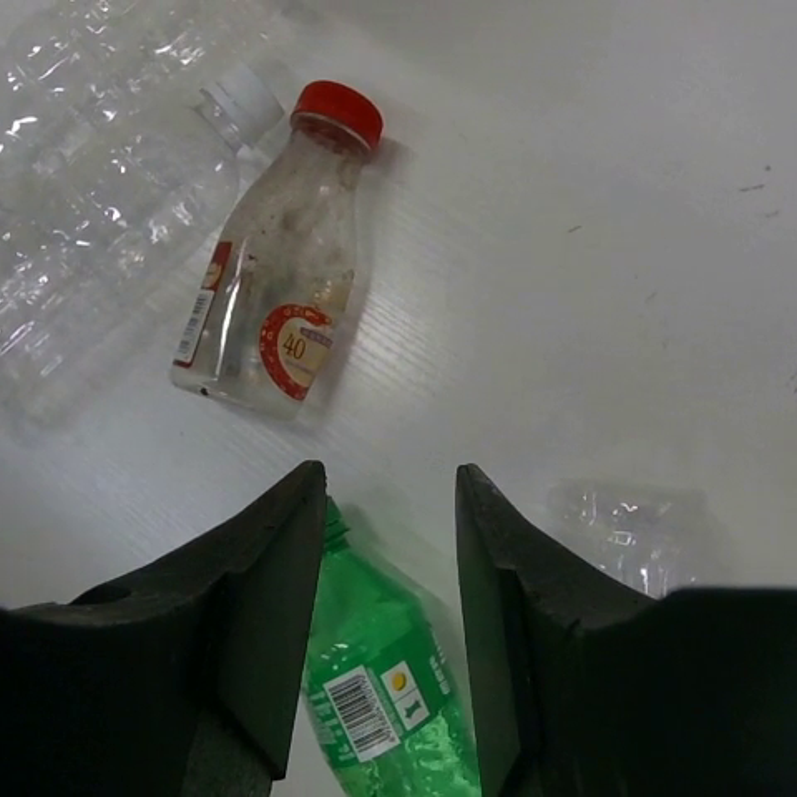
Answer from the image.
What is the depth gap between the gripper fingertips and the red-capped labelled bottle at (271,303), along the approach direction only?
Around 121 millimetres.
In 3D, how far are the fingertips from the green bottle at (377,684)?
Around 124 millimetres.
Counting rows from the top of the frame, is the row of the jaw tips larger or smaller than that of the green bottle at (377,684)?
Smaller.
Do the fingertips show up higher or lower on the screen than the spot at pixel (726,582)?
Higher.
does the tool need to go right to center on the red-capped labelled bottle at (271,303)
No.
